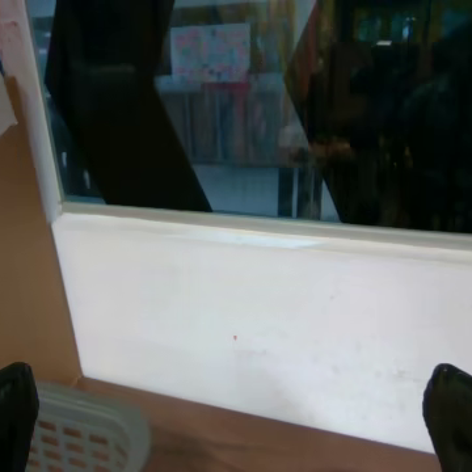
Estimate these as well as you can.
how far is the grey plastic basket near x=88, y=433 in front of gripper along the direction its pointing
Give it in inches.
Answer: 10.1in
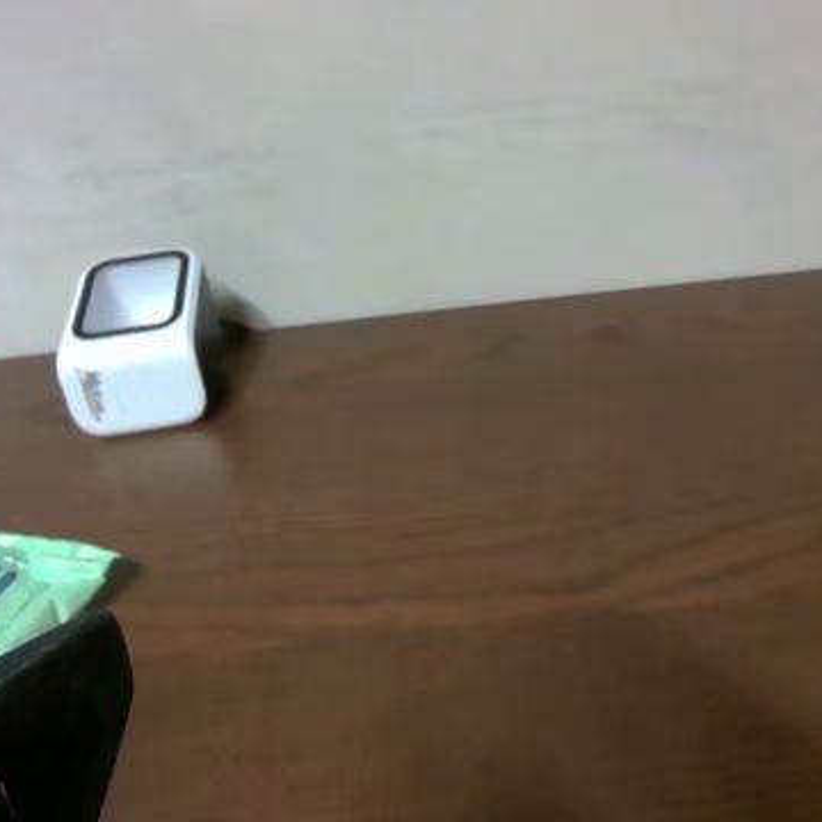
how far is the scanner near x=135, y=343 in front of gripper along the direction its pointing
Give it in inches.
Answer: 14.3in
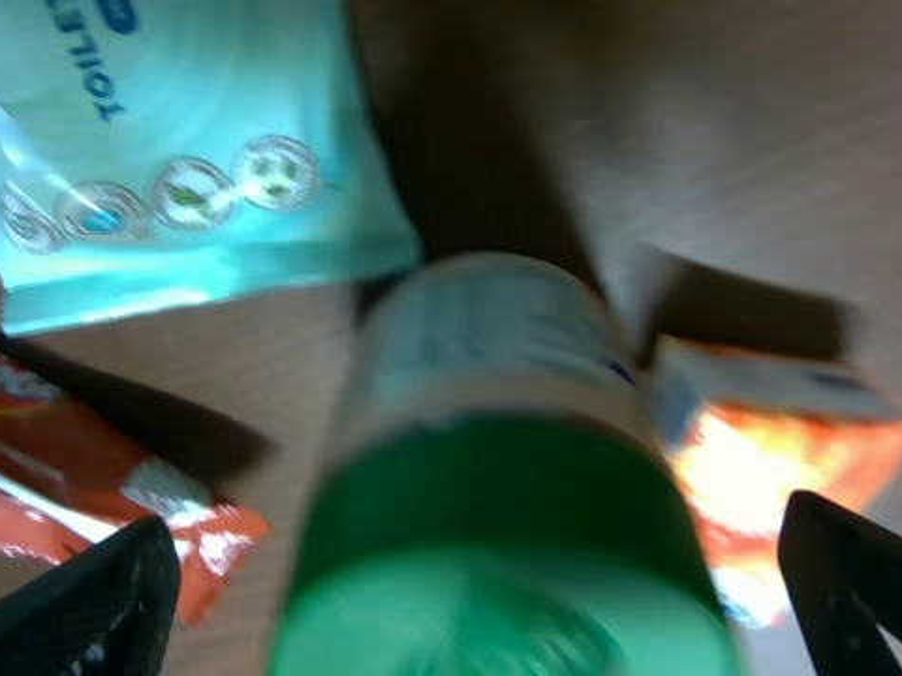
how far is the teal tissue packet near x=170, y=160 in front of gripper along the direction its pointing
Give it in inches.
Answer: 1.4in
